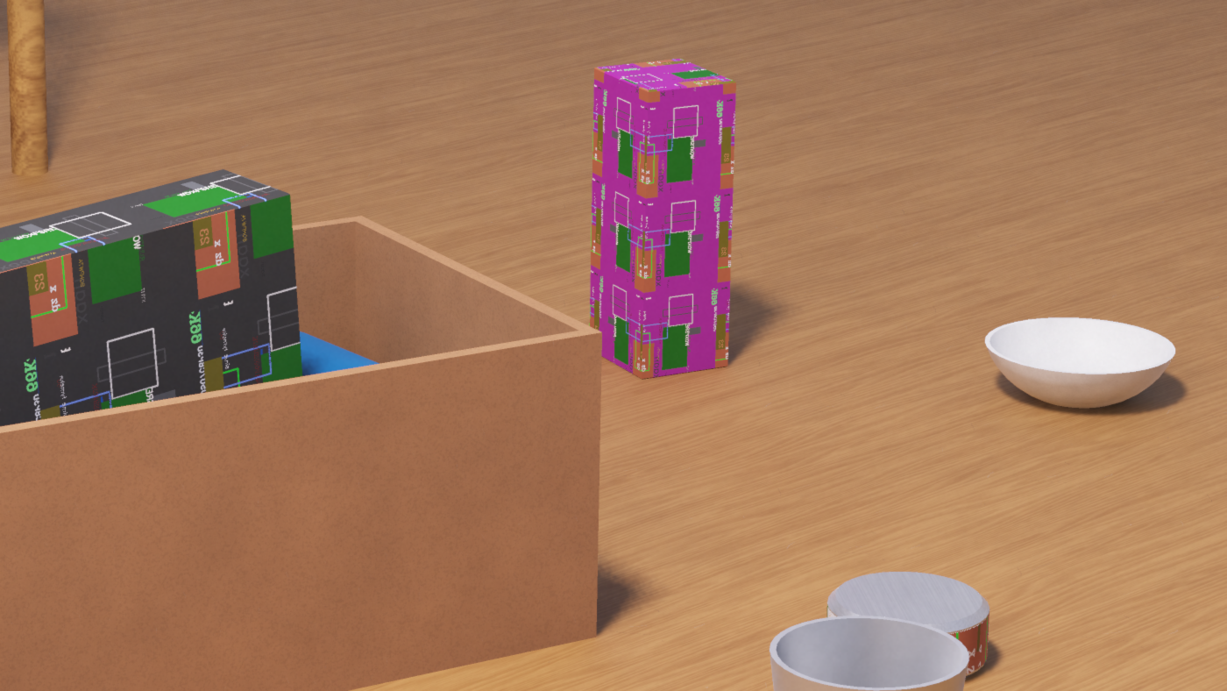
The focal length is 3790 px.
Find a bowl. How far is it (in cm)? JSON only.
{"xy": [1079, 359], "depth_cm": 247.5}
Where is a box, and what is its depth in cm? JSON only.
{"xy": [662, 216], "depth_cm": 242.4}
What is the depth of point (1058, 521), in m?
2.208
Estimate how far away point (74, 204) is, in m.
2.833
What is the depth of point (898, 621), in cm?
176.1
